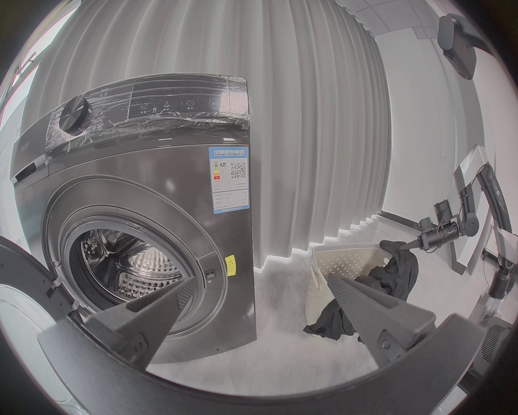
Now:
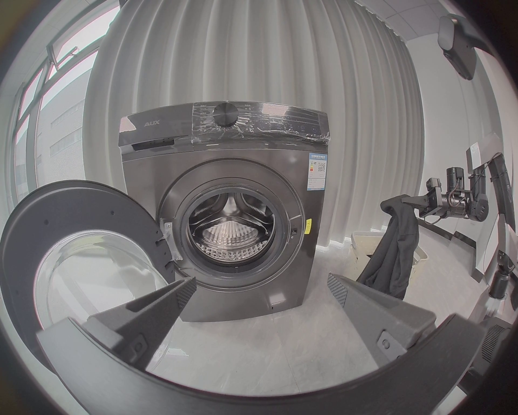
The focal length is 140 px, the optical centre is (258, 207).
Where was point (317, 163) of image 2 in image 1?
[229, 163]
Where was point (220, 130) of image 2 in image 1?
[66, 138]
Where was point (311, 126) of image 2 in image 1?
[208, 98]
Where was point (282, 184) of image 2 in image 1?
[166, 209]
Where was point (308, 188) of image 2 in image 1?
[216, 210]
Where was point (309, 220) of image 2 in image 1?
[230, 257]
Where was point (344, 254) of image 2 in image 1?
[310, 263]
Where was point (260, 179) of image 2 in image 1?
[130, 204]
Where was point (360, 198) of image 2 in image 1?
[324, 199]
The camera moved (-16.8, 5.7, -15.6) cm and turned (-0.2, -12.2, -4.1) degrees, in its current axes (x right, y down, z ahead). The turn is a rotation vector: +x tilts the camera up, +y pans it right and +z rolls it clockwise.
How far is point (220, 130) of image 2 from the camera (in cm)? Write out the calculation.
Same point in image 1: (66, 138)
Lens distortion: too large to triangulate
Depth by eye ≈ 29.4 cm
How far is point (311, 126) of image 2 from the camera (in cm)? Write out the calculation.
Same point in image 1: (208, 98)
Lens distortion: too large to triangulate
Depth by eye ≈ 33.6 cm
